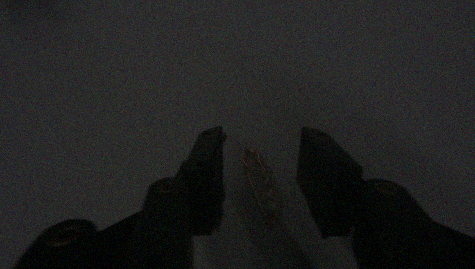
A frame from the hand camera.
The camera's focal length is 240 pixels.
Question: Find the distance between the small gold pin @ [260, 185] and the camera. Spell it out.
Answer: five inches

